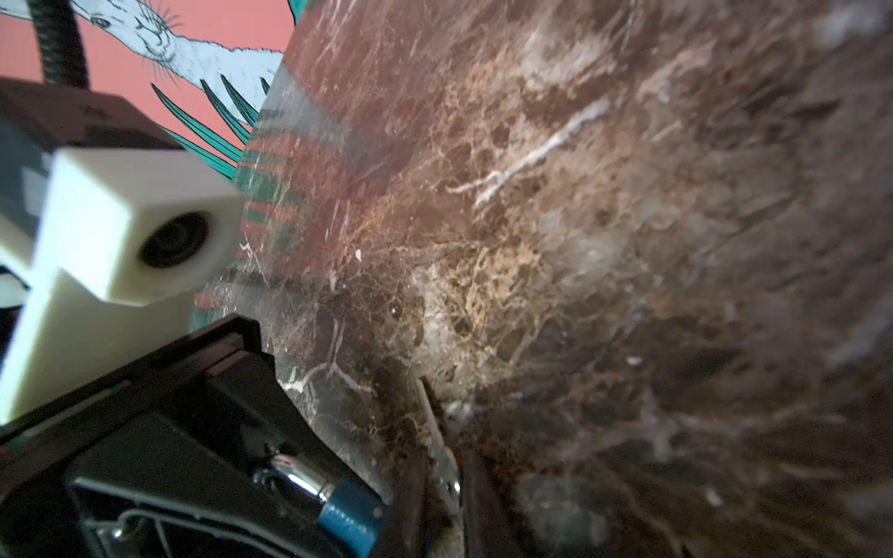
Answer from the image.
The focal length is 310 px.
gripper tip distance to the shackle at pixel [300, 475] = 0.05 m
